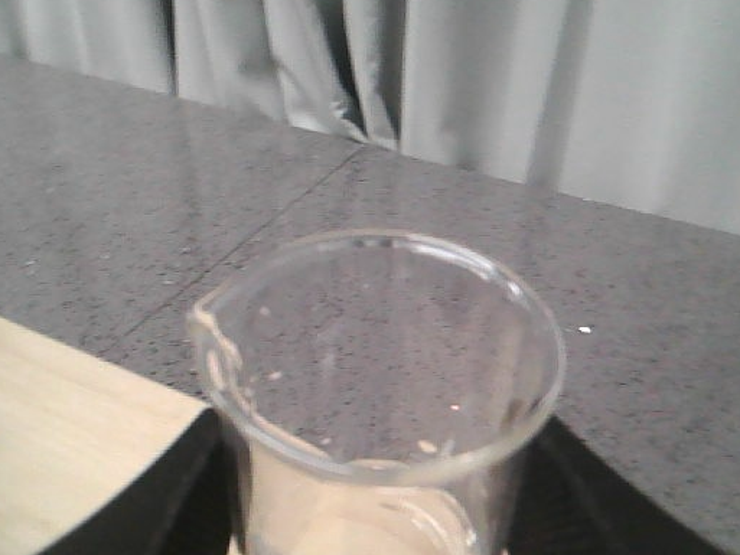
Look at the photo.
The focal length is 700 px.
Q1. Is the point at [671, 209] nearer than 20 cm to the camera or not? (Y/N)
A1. N

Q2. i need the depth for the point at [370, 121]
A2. Around 58 cm.

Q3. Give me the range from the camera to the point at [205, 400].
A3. Roughly 33 cm.

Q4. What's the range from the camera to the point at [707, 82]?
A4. Depth: 45 cm.

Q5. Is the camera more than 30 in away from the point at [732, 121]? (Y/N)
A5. N

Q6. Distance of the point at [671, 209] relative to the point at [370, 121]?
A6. That's roughly 24 cm.

